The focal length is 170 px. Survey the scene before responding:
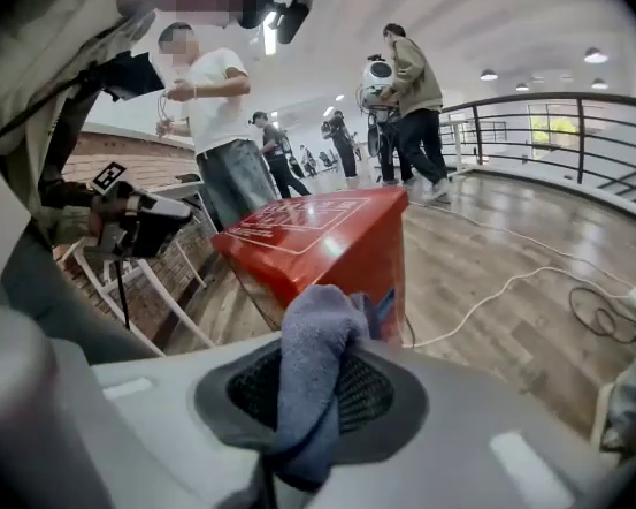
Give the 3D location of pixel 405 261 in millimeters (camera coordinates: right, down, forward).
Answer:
(496, 45, 928)

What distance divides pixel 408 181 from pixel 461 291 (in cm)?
245.9

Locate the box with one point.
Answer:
(315, 236)

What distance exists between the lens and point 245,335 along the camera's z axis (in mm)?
819

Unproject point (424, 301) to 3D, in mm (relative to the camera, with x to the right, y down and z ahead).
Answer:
(457, 202, 668)

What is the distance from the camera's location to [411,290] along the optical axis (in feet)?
2.444

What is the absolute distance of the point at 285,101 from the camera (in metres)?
3.099

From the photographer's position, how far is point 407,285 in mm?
782

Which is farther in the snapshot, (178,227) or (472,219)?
(472,219)

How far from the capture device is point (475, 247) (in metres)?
0.805

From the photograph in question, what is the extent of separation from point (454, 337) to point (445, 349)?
5.8 cm

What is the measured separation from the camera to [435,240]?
3.299 feet

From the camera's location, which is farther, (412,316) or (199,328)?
(199,328)

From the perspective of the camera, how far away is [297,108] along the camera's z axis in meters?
3.271

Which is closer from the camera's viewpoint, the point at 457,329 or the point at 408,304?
the point at 457,329

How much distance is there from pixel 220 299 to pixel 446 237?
1.660m

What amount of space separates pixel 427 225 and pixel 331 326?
1413 mm

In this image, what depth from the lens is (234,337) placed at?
0.821 m

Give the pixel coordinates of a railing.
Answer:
(567, 138)

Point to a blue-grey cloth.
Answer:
(315, 356)
